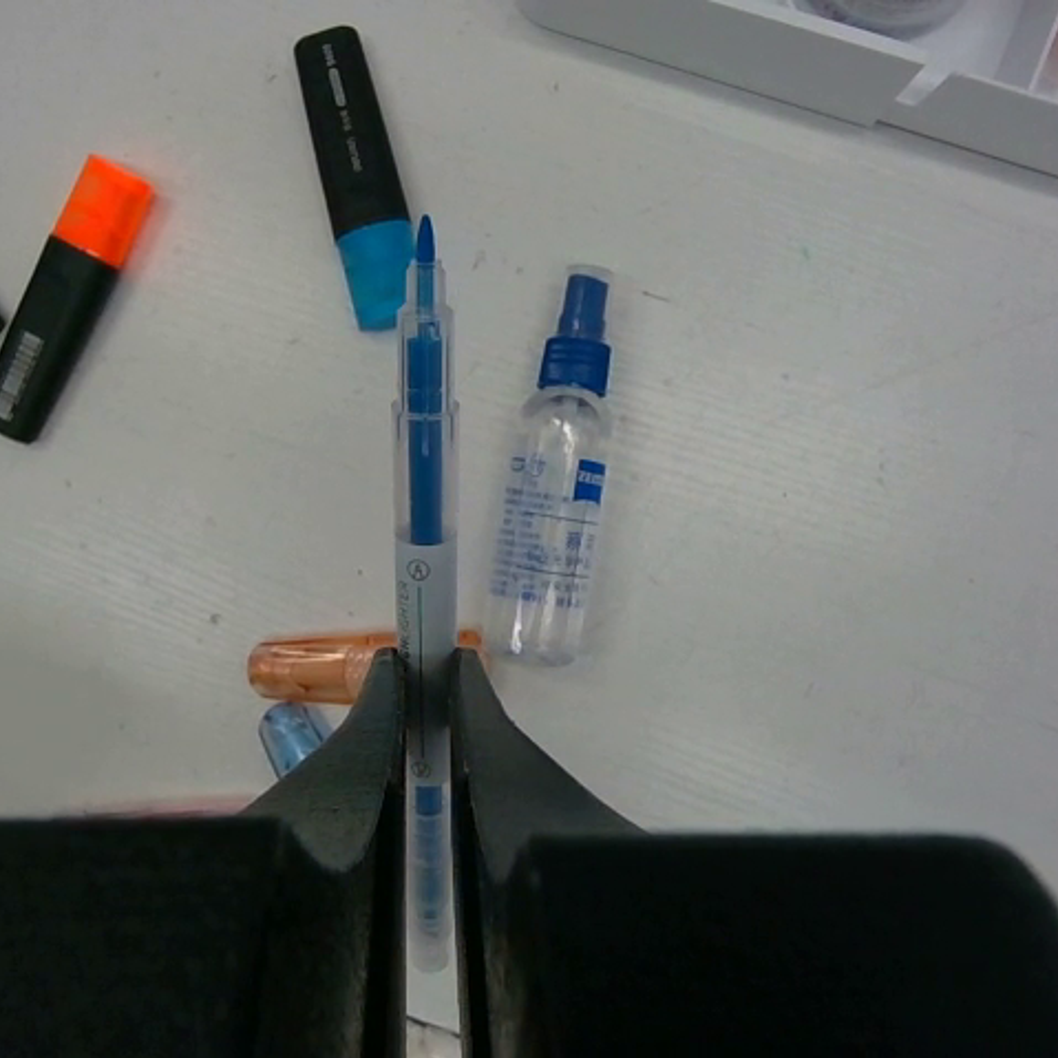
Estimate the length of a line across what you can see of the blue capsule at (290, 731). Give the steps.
Physical span ≈ 2.4 cm
Endpoints: (266, 753), (317, 707)
Span in the image = √((317 - 266)² + (753 - 707)²) = 69 px
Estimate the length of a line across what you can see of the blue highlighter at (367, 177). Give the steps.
Physical span ≈ 2.6 cm
Endpoints: (323, 188), (396, 170)
Span in the image = √((396 - 323)² + (188 - 170)²) = 75 px
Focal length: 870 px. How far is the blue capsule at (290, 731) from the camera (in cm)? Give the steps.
Distance = focal length · physical span / span in the image = 870 · 2.4 / 69 = 30.3 cm
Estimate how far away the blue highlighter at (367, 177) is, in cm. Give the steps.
Distance = focal length · physical span / span in the image = 870 · 2.6 / 75 = 30.2 cm
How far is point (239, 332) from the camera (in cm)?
31.5
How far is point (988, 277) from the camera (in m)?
0.290
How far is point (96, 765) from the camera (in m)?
0.324
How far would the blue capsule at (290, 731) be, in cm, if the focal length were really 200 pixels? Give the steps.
Distance = focal length · physical span / span in the image = 200 · 2.4 / 69 = 7.0 cm
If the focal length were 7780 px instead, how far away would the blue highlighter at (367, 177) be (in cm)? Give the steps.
Distance = focal length · physical span / span in the image = 7780 · 2.6 / 75 = 269.7 cm
